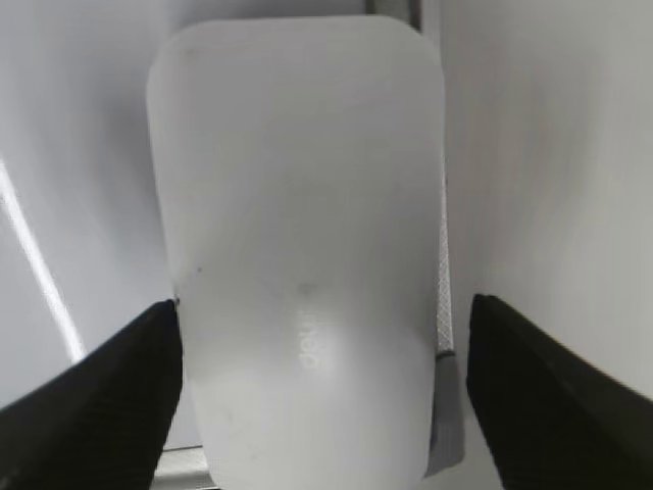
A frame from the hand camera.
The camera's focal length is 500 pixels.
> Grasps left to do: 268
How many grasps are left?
There are 268 grasps left to do.
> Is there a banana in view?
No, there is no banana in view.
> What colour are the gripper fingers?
Black
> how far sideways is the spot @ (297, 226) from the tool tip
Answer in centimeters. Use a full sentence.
The TCP must translate sideways to align with the spot @ (297, 226), by 0.6 cm left.
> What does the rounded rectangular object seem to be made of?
Smooth plastic
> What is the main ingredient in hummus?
Chickpeas
